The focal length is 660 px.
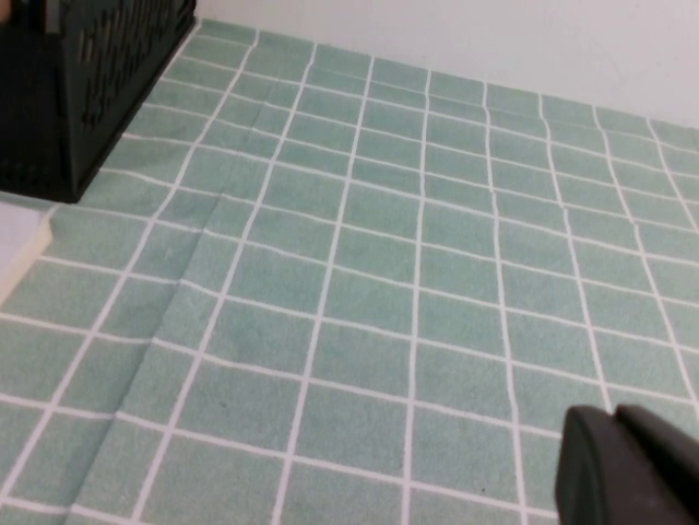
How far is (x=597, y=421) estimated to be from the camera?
4.12 inches

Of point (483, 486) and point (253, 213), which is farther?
point (253, 213)

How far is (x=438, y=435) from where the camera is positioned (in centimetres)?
28.5

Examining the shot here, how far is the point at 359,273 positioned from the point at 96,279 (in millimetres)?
132

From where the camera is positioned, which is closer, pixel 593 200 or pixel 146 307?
pixel 146 307

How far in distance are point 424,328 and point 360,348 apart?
3.8 centimetres

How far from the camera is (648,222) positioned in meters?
0.453

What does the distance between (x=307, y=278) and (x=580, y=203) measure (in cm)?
22.0

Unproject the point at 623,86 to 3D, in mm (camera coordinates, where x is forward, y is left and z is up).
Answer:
(568, -240, 157)

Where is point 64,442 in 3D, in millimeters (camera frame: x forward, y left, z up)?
(248, 103, -64)

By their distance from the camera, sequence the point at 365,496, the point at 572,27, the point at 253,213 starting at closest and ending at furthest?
the point at 365,496 < the point at 253,213 < the point at 572,27

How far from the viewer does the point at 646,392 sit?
33.2 centimetres

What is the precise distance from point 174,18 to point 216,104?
8.2cm

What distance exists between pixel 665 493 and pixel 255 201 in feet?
1.050

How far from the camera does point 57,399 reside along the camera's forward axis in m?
0.260

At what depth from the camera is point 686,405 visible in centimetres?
33.1

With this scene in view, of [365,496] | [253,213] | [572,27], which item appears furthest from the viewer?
[572,27]

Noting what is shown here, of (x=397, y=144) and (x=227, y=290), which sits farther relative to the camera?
(x=397, y=144)

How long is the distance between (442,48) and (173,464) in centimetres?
42.6

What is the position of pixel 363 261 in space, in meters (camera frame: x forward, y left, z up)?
(0.362, -0.012, 0.005)

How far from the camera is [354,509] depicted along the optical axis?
25.2cm

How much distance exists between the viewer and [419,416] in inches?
11.45

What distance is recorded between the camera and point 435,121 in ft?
1.649
